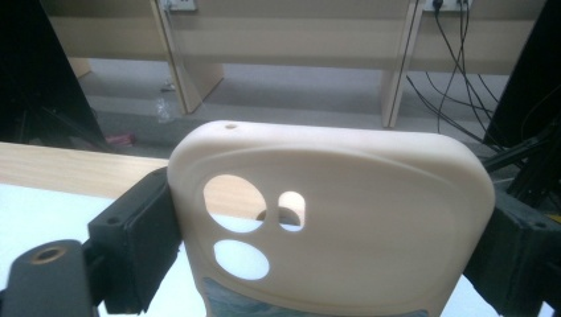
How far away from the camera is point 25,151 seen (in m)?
0.442

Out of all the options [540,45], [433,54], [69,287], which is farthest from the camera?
[433,54]

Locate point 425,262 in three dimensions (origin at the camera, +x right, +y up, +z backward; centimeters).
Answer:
(3.8, -2.7, -7.5)

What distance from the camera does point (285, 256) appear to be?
0.082 metres

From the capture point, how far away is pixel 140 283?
0.068 m

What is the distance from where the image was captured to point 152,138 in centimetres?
158.4

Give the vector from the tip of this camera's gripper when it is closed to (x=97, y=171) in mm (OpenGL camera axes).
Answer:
(-265, -11, -287)

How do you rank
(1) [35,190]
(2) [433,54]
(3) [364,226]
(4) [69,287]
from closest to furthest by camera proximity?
(4) [69,287] < (3) [364,226] < (1) [35,190] < (2) [433,54]

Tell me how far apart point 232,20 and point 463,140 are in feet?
4.258

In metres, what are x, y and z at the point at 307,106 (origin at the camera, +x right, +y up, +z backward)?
(0.171, 0.331, -1.813)

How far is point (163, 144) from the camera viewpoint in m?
1.537

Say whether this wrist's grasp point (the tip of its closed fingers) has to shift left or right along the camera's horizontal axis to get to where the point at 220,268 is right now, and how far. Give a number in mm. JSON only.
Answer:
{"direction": "left", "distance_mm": 27}

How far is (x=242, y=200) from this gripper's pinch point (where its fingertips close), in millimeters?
235

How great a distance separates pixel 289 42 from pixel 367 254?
147.1 centimetres

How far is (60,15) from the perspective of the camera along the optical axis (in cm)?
152.9

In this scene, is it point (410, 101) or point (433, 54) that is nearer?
point (433, 54)

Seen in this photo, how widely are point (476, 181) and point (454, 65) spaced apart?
1.492 meters

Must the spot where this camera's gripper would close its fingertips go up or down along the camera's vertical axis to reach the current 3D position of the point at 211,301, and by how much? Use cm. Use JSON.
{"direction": "down", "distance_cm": 4.1}

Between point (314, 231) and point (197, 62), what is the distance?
1.670 m

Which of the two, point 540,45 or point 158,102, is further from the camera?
point 158,102

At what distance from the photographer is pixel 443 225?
0.229ft

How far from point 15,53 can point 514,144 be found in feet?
6.479

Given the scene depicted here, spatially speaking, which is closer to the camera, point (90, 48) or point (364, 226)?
point (364, 226)

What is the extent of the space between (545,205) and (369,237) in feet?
4.585

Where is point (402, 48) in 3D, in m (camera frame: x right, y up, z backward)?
(0.558, 0.505, -1.303)

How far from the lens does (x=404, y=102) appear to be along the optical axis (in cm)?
176.4

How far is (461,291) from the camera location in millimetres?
238
